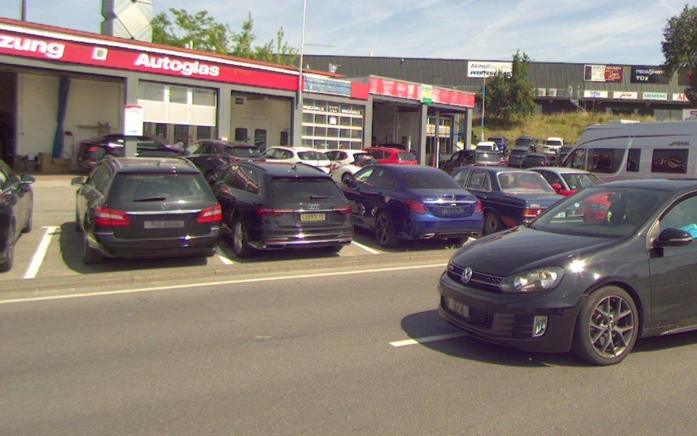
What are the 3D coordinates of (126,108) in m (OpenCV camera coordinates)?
(-7.68, -3.73, 22.60)

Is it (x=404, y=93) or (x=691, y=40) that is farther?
(x=691, y=40)

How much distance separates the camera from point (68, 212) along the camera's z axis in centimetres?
1382

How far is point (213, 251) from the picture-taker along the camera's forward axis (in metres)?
10.4

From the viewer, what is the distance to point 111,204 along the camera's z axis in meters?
8.80

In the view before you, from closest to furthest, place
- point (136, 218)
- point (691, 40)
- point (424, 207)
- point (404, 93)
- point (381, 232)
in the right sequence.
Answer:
point (136, 218) < point (424, 207) < point (381, 232) < point (404, 93) < point (691, 40)

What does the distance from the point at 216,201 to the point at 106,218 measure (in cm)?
147

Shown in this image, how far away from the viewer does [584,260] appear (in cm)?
492

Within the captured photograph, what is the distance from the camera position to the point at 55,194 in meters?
17.7

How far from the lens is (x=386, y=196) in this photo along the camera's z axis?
11094 millimetres

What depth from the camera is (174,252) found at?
9.81 metres

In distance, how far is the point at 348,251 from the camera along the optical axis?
9.95 m

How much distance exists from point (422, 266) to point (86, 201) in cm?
467

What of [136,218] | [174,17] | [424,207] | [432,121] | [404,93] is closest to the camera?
[136,218]

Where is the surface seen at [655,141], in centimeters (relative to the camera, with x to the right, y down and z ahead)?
(763, -181, 1433)

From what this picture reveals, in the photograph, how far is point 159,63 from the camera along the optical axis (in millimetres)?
23327

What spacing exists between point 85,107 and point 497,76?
2021 inches

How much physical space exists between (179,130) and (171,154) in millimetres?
20802

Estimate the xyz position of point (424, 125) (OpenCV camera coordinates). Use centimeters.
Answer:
(546, -631, 4286)

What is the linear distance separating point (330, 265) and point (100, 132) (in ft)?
60.8

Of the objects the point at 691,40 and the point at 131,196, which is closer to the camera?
the point at 131,196

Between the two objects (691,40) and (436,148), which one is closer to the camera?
(436,148)

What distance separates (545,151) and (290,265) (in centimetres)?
4236
